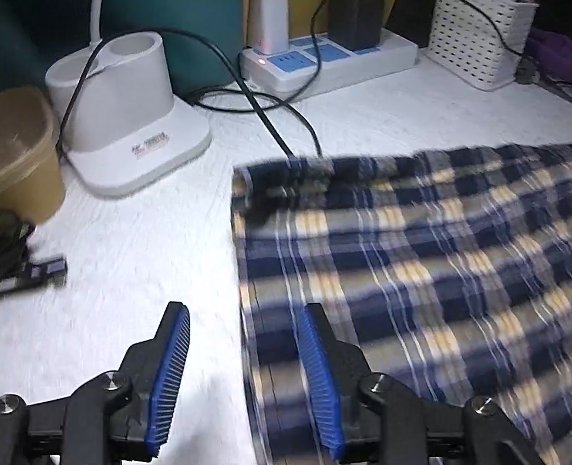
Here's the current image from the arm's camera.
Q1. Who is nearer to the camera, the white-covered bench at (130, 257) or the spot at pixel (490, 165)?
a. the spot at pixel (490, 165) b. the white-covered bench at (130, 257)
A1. b. the white-covered bench at (130, 257)

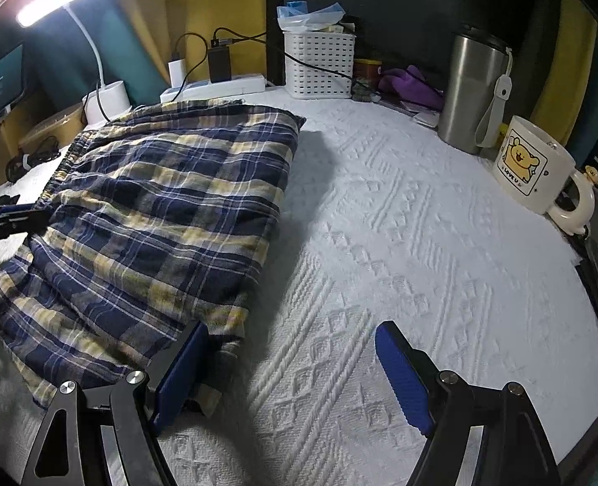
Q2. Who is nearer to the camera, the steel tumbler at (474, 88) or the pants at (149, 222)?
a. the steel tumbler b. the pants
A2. b. the pants

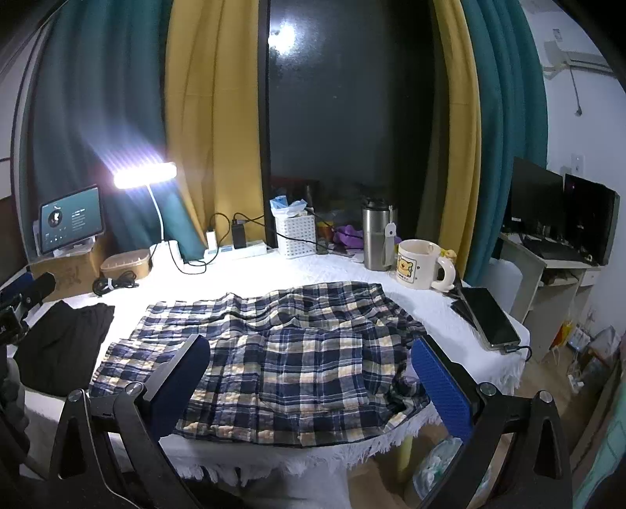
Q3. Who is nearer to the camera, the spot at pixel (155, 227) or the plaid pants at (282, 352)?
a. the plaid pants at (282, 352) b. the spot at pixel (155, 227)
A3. a. the plaid pants at (282, 352)

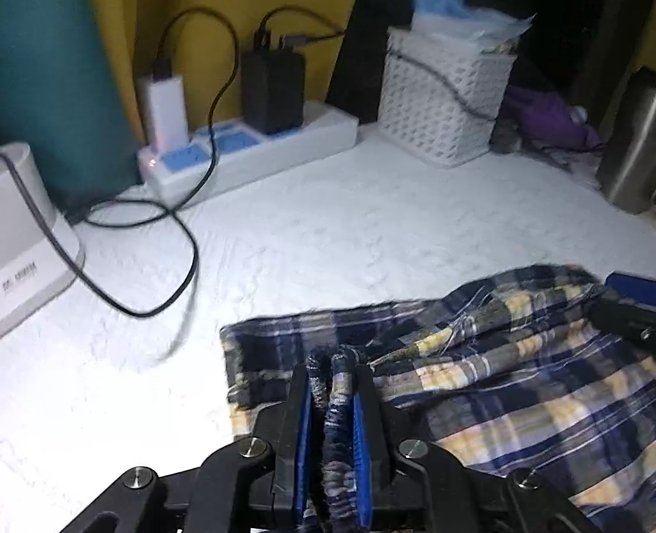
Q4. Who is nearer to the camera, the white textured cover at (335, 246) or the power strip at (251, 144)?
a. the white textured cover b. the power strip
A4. a. the white textured cover

